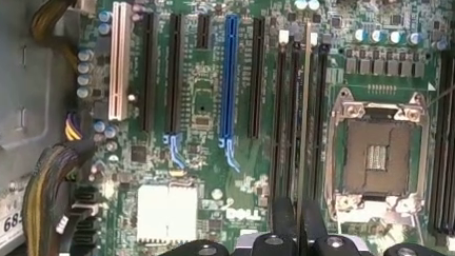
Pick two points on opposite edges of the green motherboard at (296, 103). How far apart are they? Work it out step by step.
True size ~ 26.4 cm
Endpoints: (84, 113), (437, 98)
Size in pixels = sqrt((437 - 84)**2 + (113 - 98)**2) = 353 px
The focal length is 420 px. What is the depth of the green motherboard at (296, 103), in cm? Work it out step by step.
Depth = focal length * true size / size in pixels = 420 * 26.4 / 353 = 31.4 cm
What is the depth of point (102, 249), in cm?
31.7
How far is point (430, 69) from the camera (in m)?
0.31
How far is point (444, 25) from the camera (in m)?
0.31
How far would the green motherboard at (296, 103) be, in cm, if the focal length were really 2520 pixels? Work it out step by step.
Depth = focal length * true size / size in pixels = 2520 * 26.4 / 353 = 188.5 cm
